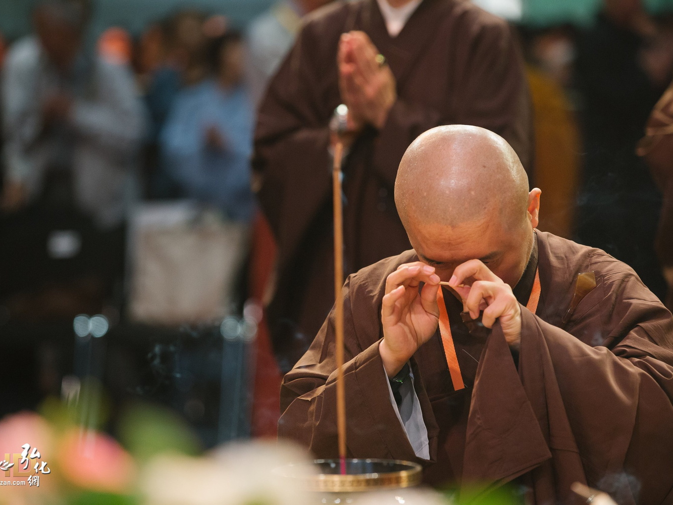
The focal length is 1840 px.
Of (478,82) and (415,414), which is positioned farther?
(478,82)

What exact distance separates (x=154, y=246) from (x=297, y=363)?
604 cm

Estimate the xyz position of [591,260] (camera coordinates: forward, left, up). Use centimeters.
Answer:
(380, -53, -2)

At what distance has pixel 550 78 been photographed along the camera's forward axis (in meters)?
8.34

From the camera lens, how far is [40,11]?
1027 centimetres

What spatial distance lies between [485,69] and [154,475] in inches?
150

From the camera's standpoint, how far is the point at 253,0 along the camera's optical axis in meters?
14.9

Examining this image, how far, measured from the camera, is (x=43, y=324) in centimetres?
971

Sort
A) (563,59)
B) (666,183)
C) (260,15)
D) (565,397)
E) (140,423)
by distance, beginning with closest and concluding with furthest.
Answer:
(140,423) → (565,397) → (666,183) → (563,59) → (260,15)

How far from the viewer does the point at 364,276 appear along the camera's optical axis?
4023mm

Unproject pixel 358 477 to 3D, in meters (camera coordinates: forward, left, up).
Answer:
(2.49, -0.03, -0.31)

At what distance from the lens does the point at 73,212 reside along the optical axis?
10311mm

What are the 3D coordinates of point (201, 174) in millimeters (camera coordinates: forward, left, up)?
(10222, 753, 434)

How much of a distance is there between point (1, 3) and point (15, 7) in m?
0.17

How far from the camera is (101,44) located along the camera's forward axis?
1388cm

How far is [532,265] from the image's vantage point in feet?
12.1

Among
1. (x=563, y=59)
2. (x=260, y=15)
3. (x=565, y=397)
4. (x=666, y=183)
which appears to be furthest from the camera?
(x=260, y=15)

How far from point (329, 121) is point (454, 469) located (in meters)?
2.77

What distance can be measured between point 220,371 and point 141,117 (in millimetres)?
2879

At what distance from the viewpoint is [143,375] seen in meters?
5.36

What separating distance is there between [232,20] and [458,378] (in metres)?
10.6

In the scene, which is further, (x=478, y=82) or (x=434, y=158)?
(x=478, y=82)
